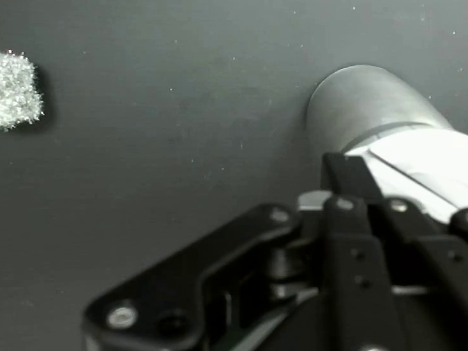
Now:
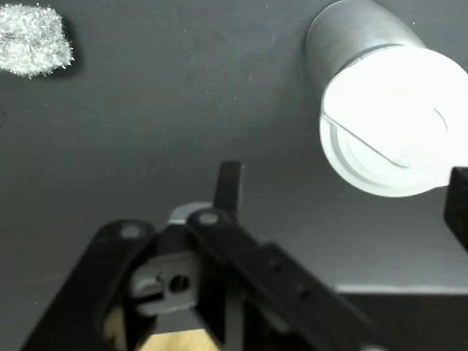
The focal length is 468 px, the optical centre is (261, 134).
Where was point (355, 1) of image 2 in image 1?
[366, 69]
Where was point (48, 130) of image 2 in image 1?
[9, 191]
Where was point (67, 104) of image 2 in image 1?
[34, 163]
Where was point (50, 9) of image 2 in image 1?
[23, 58]
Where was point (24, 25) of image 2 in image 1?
out of view
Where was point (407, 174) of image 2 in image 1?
hidden
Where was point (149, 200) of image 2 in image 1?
[117, 279]
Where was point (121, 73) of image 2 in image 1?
[97, 132]
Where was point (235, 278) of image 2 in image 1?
on the gripper
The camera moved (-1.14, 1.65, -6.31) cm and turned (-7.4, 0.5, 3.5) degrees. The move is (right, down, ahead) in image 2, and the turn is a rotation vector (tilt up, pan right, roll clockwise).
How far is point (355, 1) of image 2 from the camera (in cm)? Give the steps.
Same point in image 1: (366, 69)
Lens distortion: small
With the camera's turn undone = (366, 69) rotated by (7.4, -0.5, -3.5) degrees = (358, 0)
Disparity in x = 358 - 355 = 3 px, too small to triangulate
Depth: about 44.1 cm
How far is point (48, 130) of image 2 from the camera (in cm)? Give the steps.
Same point in image 1: (9, 191)
Lens distortion: small
With the camera's turn undone = (9, 191) rotated by (7.4, -0.5, -3.5) degrees = (8, 146)
Disparity in x = 8 - 48 = -40 px
Pixels from centre = 8 - 261 = -253 px
Depth = (focal length * move right - pixels from centre * move ahead) / disparity = (468 * (-1.14) - (-253) * (-6.31)) / (-40) = (-533.52 - 1596.43) / (-40) = -2129.95 / (-40) = 53.2 cm
